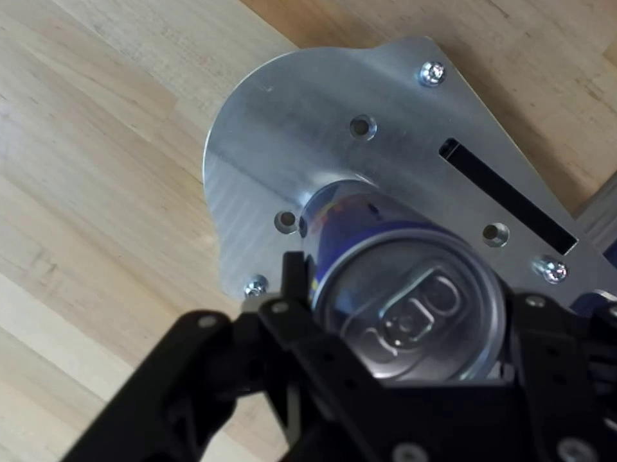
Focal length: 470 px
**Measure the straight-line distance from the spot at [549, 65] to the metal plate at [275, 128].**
The distance is about 16.4 centimeters.

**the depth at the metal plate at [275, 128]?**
It's about 26.8 centimeters away.

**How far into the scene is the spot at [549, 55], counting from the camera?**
It's about 27.6 centimeters away.

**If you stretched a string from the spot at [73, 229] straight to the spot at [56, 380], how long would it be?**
It's about 11.2 centimeters.

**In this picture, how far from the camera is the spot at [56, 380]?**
About 32.8 centimeters.

